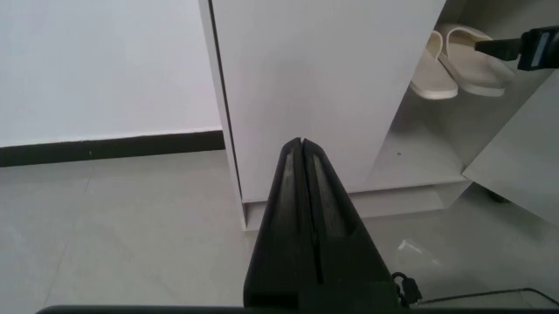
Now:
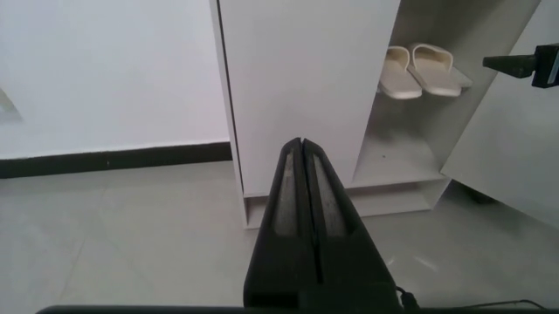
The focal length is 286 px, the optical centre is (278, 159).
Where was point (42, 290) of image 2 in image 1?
[22, 298]
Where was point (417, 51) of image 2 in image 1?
[451, 35]
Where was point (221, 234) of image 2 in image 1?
[217, 235]
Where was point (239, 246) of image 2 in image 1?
[237, 250]
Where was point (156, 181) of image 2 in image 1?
[145, 174]
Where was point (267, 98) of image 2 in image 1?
[270, 102]
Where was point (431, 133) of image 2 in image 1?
[455, 129]
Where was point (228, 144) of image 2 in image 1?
[222, 134]
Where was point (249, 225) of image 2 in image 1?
[248, 226]
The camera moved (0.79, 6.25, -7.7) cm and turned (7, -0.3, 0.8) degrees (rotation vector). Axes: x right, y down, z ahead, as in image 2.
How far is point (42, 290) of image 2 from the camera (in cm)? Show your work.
Match in image 1: (22, 298)
Lens distortion: small
With the camera's turn undone = (22, 298) rotated by (-7, 0.3, -0.8) degrees = (9, 347)
Shift in y = 347 - 290 = 57 px
Pixels from centre = 347 - 159 = 188 px
Depth = (focal length * move down - pixels from centre * move ahead) / shift = (286 * 6.25 - 188 * (-7.7)) / 57 = (1787.5 - (-1447.6)) / 57 = 3235.1 / 57 = 56.8 cm
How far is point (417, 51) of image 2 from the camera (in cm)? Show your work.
Match in image 1: (451, 35)
Lens distortion: small
With the camera's turn undone = (451, 35) rotated by (-7, 0.3, -0.8) degrees = (444, 72)
Shift in x = 444 - 417 = 27 px
Pixels from centre = 444 - 278 = 166 px
Depth = (focal length * move right - pixels from centre * move ahead) / shift = (286 * 0.79 - 166 * (-7.7)) / 27 = (225.94 - (-1278.2)) / 27 = 1504.14 / 27 = 55.7 cm
